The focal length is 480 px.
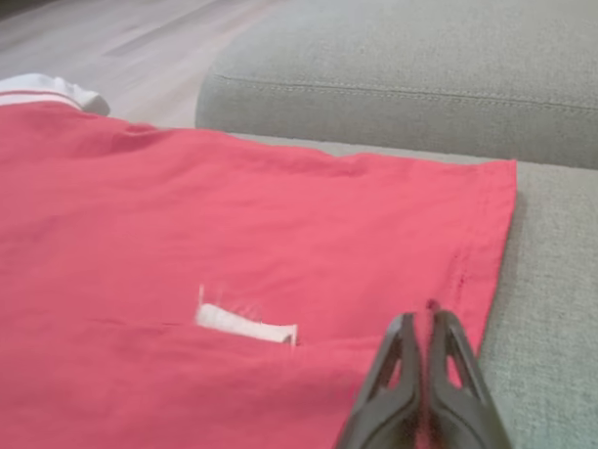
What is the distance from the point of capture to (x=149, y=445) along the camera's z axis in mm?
126

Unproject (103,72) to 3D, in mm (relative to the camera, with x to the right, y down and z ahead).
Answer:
(-565, -443, 1672)

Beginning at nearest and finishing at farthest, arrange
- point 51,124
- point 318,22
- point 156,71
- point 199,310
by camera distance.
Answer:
point 199,310, point 51,124, point 318,22, point 156,71

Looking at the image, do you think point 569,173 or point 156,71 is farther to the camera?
point 156,71

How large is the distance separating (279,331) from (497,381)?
6.9 centimetres

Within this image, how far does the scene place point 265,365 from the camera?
0.13 metres

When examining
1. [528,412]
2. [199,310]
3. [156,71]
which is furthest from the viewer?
[156,71]

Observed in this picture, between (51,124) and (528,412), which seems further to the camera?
(51,124)

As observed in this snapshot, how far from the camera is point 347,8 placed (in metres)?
0.58

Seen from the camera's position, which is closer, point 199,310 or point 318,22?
point 199,310

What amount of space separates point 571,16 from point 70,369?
573mm

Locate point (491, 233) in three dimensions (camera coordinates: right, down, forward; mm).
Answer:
(74, 2, 179)

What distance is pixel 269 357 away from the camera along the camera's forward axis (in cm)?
13.7

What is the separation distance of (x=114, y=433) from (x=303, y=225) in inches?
4.12

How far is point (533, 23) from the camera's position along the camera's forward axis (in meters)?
0.49

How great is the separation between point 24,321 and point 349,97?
36.2 cm

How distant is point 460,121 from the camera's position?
0.43 meters

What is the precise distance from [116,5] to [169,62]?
0.88 meters

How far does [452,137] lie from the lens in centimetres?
43.6

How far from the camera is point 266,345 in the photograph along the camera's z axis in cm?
14.3

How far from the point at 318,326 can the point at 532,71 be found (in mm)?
382

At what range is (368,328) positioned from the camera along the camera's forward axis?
147 millimetres

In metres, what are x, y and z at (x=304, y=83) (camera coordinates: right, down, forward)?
(0.008, -0.134, 0.494)
